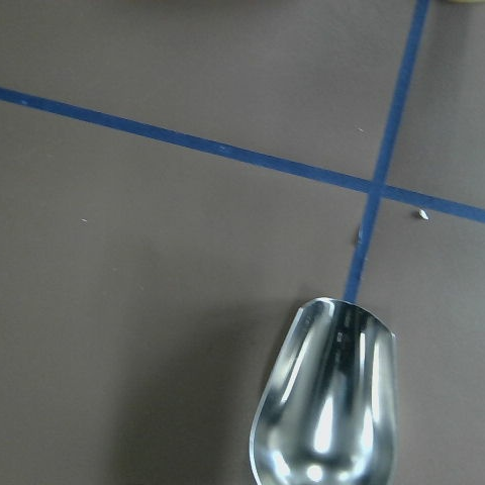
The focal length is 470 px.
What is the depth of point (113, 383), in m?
0.36
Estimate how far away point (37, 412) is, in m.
0.36
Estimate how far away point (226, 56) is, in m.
0.37
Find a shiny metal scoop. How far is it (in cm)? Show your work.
Location: (323, 428)
Edge pixels: (264, 391), (395, 391)
Apparent size = 395 - 264 = 131 px
Physical size ≈ 9.6 cm
Distance = focal length · physical size / apparent size = 470 · 9.6 / 131 = 34.4 cm
